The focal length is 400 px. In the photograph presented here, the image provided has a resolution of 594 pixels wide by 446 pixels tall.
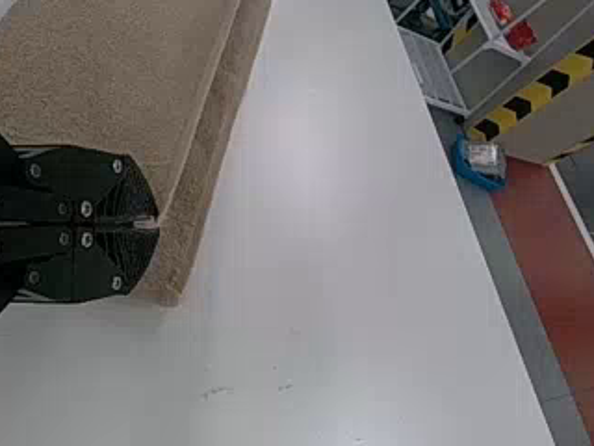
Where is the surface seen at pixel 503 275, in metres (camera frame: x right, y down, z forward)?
(0.967, 0.247, 1.888)

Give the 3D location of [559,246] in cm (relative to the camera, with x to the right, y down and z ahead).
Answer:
(150.2, 13.3, 230.9)

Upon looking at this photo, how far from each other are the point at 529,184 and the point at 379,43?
2323 millimetres

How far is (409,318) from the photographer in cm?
35.5

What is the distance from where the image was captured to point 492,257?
1.909 metres

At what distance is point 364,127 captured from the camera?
1.466 ft

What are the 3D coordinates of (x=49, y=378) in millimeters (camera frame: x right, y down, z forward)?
(-130, 81, 208)

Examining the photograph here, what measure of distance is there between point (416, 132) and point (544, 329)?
180.4 centimetres

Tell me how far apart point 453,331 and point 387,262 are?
90 mm

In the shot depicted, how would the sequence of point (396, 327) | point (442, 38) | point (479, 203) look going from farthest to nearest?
point (442, 38) → point (479, 203) → point (396, 327)

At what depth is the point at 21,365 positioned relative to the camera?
0.204 metres

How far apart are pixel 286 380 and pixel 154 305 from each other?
3.99 inches

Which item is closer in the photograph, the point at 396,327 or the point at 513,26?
the point at 396,327

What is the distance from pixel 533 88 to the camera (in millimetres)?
2001

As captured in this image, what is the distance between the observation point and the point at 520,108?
6.831ft

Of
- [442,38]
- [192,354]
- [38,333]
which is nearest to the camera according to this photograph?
[38,333]

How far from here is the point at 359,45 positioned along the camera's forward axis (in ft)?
1.713

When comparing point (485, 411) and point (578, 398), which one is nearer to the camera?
point (485, 411)

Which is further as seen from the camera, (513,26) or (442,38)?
(442,38)

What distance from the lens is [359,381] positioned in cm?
30.2

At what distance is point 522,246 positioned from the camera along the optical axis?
209.5cm

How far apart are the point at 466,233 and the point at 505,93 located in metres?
2.012

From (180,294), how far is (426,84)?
2213 mm
